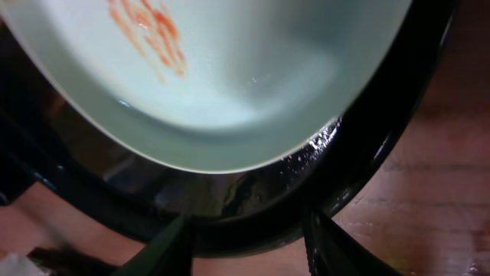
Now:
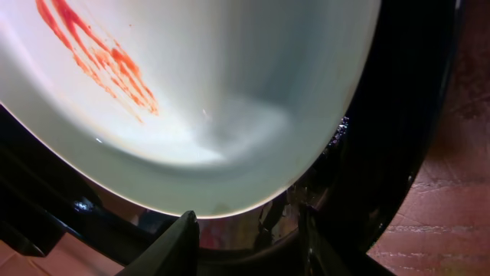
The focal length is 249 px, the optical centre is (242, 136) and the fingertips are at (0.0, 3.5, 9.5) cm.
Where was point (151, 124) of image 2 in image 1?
[174, 86]
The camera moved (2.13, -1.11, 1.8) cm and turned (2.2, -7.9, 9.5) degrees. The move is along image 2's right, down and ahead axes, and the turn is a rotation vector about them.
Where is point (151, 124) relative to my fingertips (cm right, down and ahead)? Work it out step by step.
Match in image 1: (174, 86)
Lens distortion: small
Without the rotation = (174, 86) rotated by (-2.2, 7.9, -9.5) degrees = (204, 106)
Parallax in x = 204 − 151 = 53 px
Pixels from centre = 204 − 242 = -38 px
Depth = (focal length × move right − pixels from centre × move ahead) ÷ parallax = (249 × 2.13 − (-38) × 1.8) ÷ 53 = (530.37 − (-68.4)) ÷ 53 = 598.77 ÷ 53 = 11.3 cm
Right of the camera = (x − centre x) × depth ÷ focal length = (151 − 242) × 11.3 ÷ 249 = -4.1 cm
Down from the camera = (y − centre y) × depth ÷ focal length = (124 − 136) × 11.3 ÷ 249 = -0.5 cm
From the fingertips = (right, down, depth) − fingertips = (-4.1, -0.5, 11.3) − (0.0, 3.5, 9.5) = (-4.1, -4.0, 1.8) cm
Would the fingertips close on that exact spot? no
